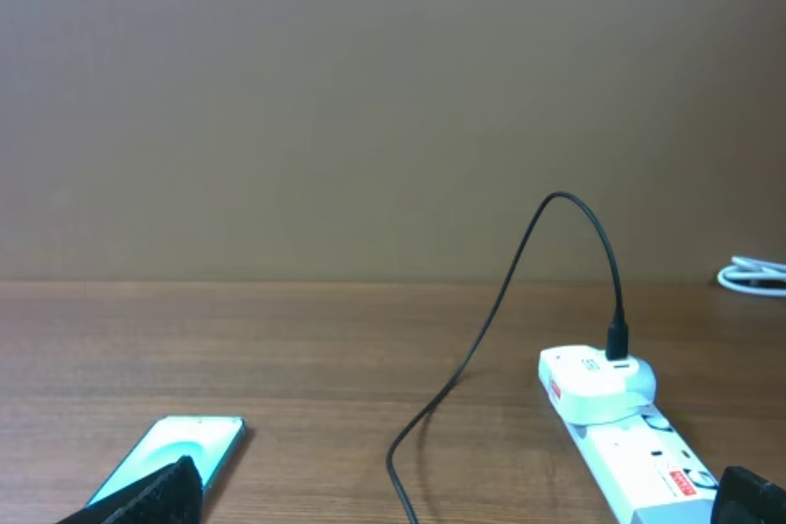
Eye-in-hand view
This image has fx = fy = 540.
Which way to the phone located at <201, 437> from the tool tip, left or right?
left
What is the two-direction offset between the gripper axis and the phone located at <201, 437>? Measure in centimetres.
left by 18.2, down by 17.6
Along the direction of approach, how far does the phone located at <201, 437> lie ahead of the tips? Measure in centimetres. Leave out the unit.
22.7
